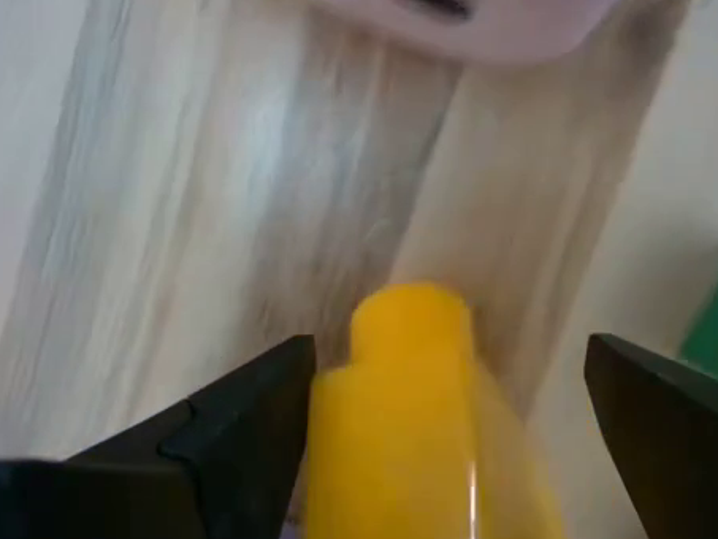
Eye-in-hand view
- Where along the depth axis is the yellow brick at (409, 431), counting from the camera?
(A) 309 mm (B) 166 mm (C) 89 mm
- (C)
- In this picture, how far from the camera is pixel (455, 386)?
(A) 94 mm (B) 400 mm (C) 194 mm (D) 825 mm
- (A)
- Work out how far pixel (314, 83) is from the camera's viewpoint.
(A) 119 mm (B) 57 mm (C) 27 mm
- (A)
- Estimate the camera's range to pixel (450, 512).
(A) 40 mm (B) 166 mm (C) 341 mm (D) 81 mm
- (D)
